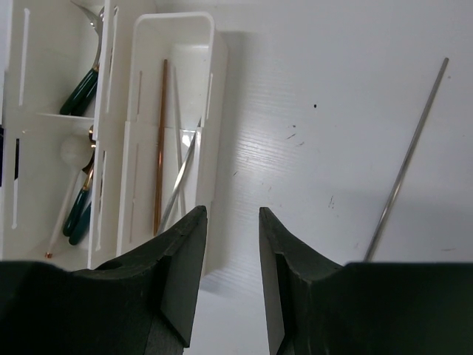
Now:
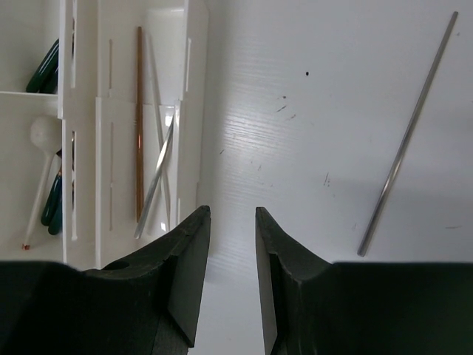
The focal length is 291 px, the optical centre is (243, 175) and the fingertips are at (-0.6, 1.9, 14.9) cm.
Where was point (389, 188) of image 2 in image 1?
[389, 211]
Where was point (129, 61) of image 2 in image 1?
[155, 90]
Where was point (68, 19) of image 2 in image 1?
[107, 52]
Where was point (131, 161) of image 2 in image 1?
[151, 179]
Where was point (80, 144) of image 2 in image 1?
[109, 163]
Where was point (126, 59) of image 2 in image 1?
[152, 88]
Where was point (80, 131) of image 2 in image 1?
[110, 151]
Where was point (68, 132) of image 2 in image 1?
[100, 151]
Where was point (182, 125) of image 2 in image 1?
[202, 149]
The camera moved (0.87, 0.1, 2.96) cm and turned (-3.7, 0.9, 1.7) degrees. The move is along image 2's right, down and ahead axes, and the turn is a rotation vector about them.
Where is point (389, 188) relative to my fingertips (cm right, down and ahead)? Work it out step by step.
In image 1: (389, 211)
Lens distortion: small
With the camera's turn undone = (389, 211) rotated by (3.7, -0.9, -1.7) degrees = (383, 188)
Shift in x = 383 - 389 = -6 px, too small to triangulate
Depth ≈ 28.0 cm
Right of the camera ≈ 14.2 cm
Down from the camera ≈ 1.3 cm
From the fingertips = (right, down, depth) - fingertips = (14.2, 1.3, 28.0) - (-0.6, 1.9, 14.9) = (14.8, -0.6, 13.1) cm
Would the fingertips close on that exact spot? no
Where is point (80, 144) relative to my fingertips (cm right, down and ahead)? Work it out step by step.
In image 1: (109, 163)
Lens distortion: small
With the camera's turn undone = (109, 163) rotated by (3.7, -0.9, -1.7) degrees = (102, 148)
Shift in x = 102 - 80 = 22 px
Pixels from centre = 102 - 243 = -141 px
Depth = (focal length · move right - pixels from centre · move ahead) / shift = (291 · 0.87 - (-141) · 2.96) / 22 = (253.17 - (-417.36)) / 22 = 670.53 / 22 = 30.5 cm
Right of the camera = (x - centre x) · depth / focal length = (80 - 243) · 30.5 / 291 = -17.1 cm
Down from the camera = (y - centre y) · depth / focal length = (144 - 175) · 30.5 / 291 = -3.2 cm
From the fingertips = (right, down, depth) - fingertips = (-17.1, -3.2, 30.5) - (-0.6, 1.9, 14.9) = (-16.5, -5.1, 15.6) cm
Would the fingertips close on that exact spot? no
